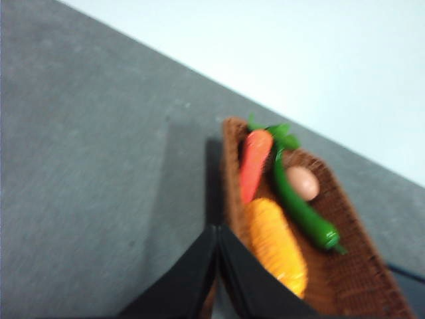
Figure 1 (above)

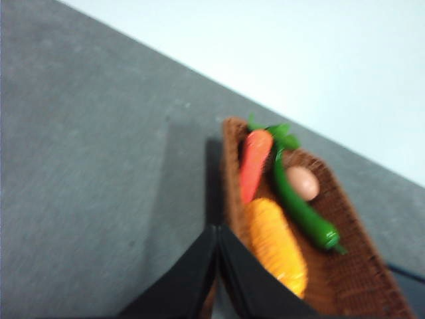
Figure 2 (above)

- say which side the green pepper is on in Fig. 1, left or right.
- right
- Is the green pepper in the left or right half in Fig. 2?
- right
